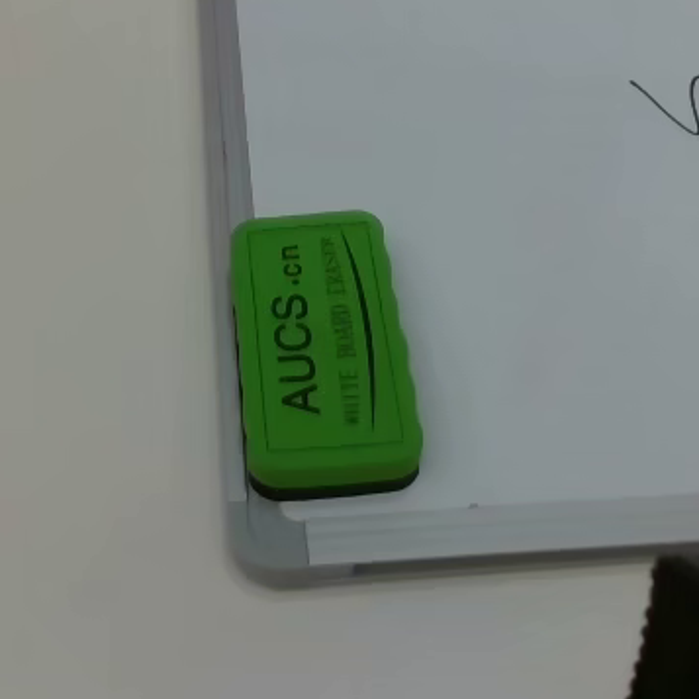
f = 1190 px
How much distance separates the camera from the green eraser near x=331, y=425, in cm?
39.3 cm
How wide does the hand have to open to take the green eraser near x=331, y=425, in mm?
57 mm
